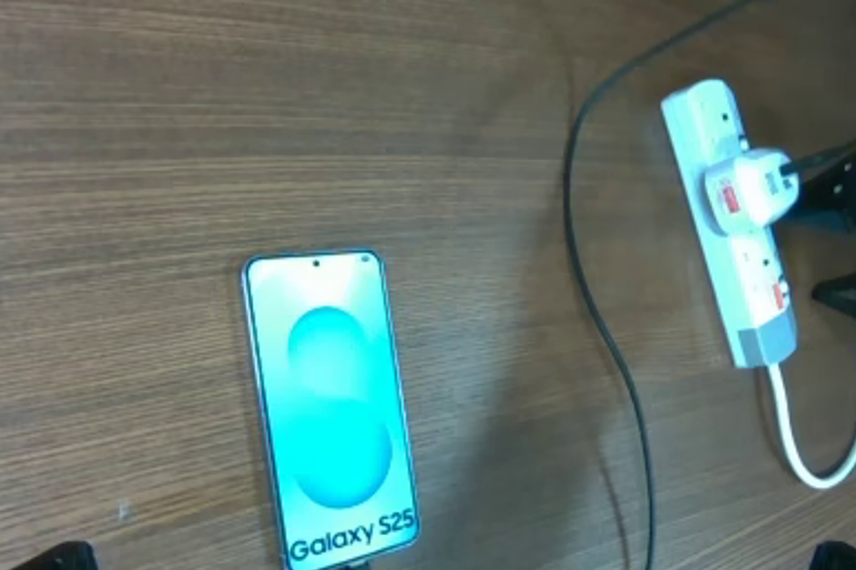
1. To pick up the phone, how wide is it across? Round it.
Maybe 7cm.
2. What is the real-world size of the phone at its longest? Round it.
14cm.
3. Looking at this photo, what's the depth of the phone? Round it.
That's 33cm.
